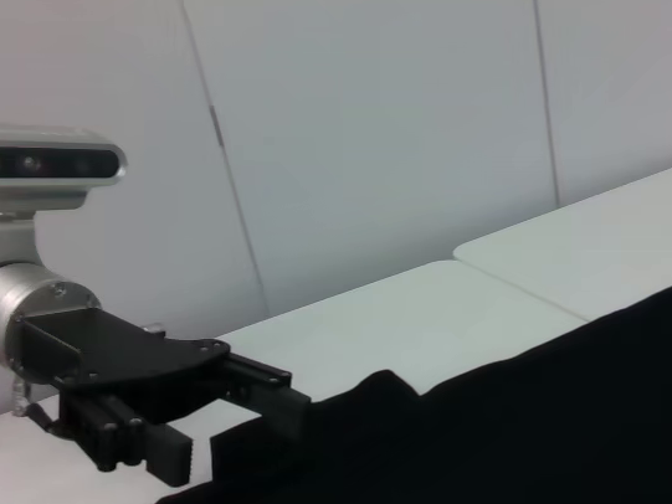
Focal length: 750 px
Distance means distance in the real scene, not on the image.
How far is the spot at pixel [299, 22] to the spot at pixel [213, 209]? approx. 217 mm
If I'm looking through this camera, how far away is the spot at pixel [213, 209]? approx. 816 mm
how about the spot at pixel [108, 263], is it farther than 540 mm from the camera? yes
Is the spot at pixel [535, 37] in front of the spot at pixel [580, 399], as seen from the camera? no
